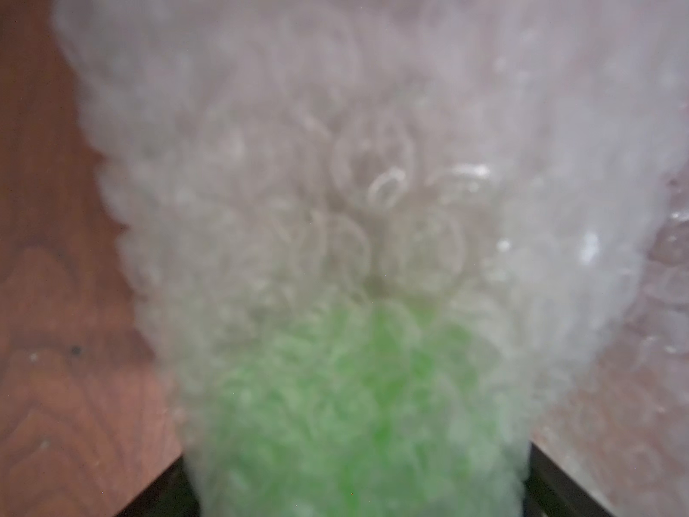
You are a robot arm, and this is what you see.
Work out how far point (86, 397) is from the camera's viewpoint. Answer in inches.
4.4 in
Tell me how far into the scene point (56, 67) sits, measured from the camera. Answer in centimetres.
9.3 cm
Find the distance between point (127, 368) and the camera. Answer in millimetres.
113 mm
